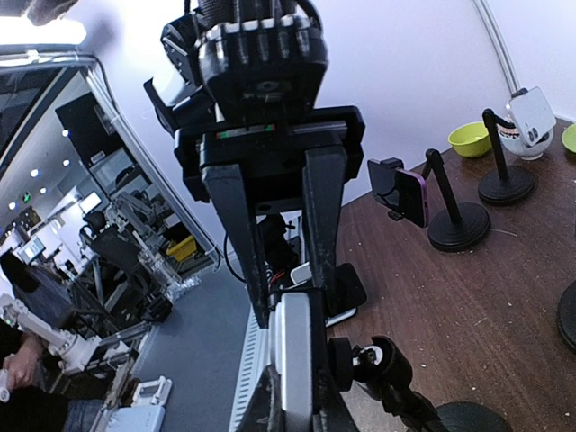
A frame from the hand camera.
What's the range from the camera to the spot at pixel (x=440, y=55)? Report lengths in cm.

65.7

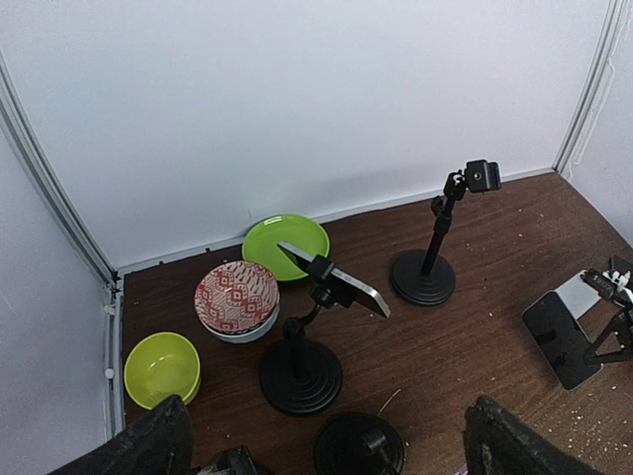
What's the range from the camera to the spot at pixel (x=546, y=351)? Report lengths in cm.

42.9

